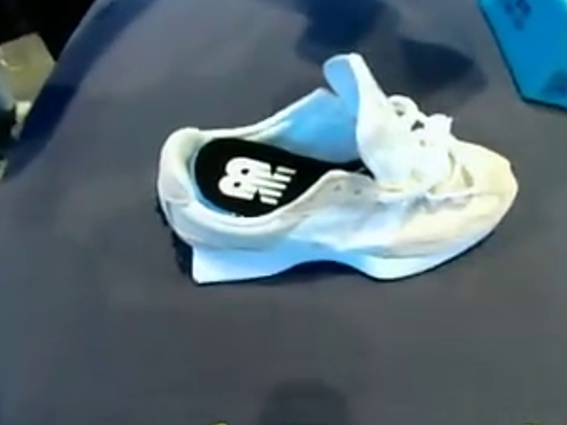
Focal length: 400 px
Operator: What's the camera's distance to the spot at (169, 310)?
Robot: Maybe 31.7 cm.
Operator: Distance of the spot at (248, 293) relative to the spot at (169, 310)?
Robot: My estimate is 7.0 cm.
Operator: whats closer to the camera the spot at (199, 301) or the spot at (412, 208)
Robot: The spot at (412, 208) is nearer.
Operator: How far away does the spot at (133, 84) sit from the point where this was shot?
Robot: The depth is 45.5 cm.
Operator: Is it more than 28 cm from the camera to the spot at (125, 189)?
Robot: yes
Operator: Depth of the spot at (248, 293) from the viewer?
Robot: Depth: 31.9 cm.
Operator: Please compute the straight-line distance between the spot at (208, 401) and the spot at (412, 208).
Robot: Roughly 21.2 cm.
